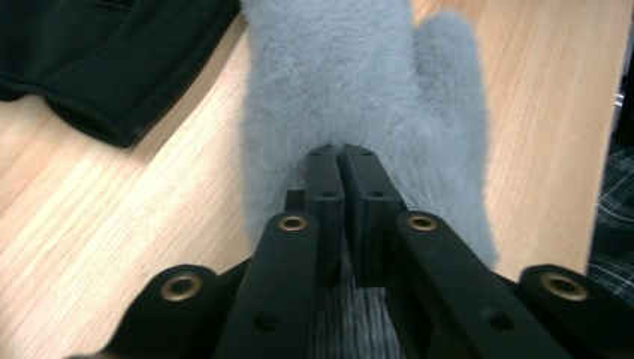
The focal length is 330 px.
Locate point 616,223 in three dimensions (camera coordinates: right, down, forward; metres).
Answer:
(0.212, 0.031, 0.228)

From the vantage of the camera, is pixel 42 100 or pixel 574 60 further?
pixel 574 60

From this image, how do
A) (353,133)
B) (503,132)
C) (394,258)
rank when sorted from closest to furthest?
1. (394,258)
2. (353,133)
3. (503,132)

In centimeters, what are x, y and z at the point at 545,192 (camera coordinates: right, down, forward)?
(10.3, 0.6, 14.5)

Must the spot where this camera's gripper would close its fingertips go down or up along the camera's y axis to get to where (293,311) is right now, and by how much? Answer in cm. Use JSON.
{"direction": "down", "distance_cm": 1.9}

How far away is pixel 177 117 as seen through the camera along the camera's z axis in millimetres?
137

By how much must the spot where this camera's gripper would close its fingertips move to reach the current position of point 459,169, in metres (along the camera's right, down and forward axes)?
(0.041, -0.005, 0.003)

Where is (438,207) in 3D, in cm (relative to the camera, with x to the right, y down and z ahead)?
(4.0, 0.9, 10.6)

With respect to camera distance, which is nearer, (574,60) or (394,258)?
(394,258)

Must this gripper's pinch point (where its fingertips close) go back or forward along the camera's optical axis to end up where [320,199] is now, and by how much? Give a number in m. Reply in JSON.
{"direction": "back", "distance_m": 0.032}

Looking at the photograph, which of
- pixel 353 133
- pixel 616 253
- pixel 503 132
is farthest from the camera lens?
pixel 616 253

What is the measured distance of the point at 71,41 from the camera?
0.129 meters

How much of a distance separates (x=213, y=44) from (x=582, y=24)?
8.17 inches

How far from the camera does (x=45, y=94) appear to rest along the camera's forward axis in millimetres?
113

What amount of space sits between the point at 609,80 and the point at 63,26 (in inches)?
10.46

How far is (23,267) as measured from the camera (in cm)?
11.1

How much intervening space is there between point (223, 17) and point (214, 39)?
1.2cm

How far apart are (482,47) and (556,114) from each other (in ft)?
0.166

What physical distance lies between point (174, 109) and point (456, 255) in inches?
4.88

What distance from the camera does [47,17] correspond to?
0.437 feet

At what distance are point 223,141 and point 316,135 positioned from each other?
4.9cm

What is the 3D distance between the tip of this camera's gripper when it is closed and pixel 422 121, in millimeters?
36

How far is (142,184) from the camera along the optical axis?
0.412 ft

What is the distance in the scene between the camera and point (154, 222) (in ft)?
0.398

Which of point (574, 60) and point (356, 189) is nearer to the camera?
point (356, 189)

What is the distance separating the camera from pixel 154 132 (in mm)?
133

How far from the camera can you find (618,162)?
0.863ft
